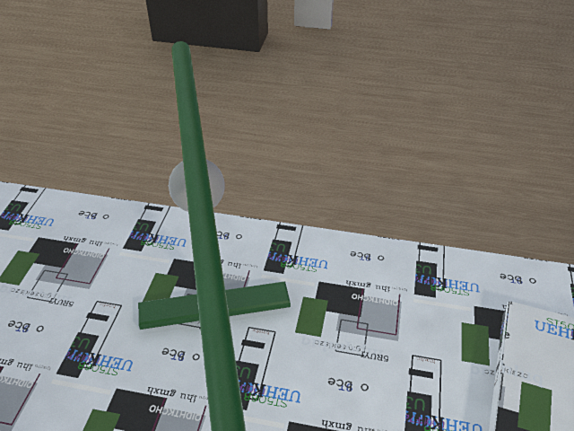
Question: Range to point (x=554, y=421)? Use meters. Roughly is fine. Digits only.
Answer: 0.54

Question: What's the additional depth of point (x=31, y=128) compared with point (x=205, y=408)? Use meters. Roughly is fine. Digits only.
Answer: 1.47

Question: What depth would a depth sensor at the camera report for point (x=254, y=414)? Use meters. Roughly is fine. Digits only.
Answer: 0.58

